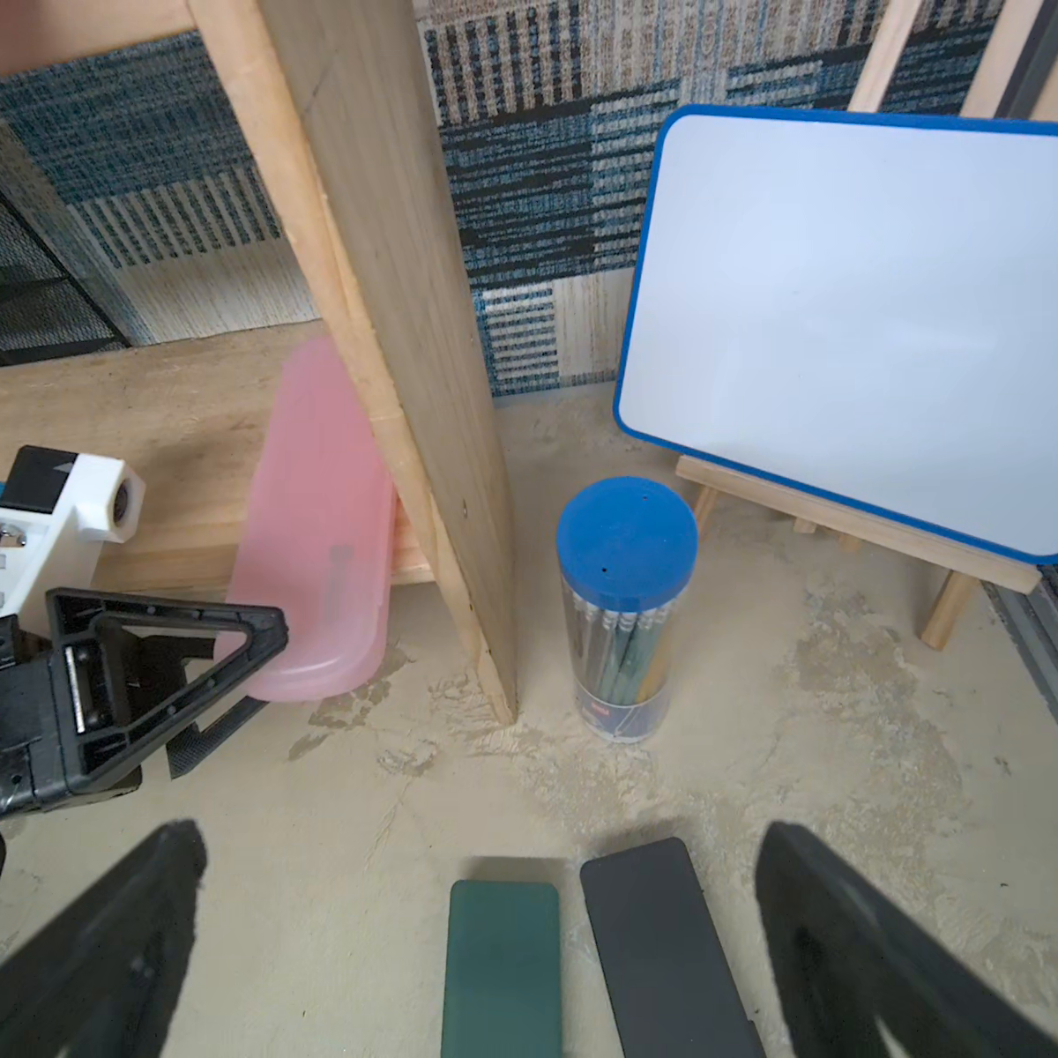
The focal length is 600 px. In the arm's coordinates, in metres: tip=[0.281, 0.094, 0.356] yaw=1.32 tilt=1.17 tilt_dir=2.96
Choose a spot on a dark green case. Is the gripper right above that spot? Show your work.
Dark green case: pixel (502, 1016)
Spot straight below the gripper: (578, 1007)
Offset right in the picture ≈ -0.044 m
Offset up in the picture ≈ -0.004 m
Picture right, in the arm's axes = (cos(yaw), sin(yaw)) = (cos(1.32), sin(1.32)) = (0.248, 0.969)
Picture up, in the arm's axes = (-sin(yaw), cos(yaw)) = (-0.969, 0.248)
Move = offset right * picture right + offset up * picture up = -0.044 * (0.248, 0.969) + (-0.004) * (-0.969, 0.248) = (-0.007, -0.044) m
New position = tip + move = (0.281, 0.094) + (-0.007, -0.044) = (0.274, 0.050) m
Distance to move = sqrt((-0.007)^2 + (-0.044)^2) = 0.045 m
Lined up (within 0.02 m)? 0.045 >= 0.02, so no
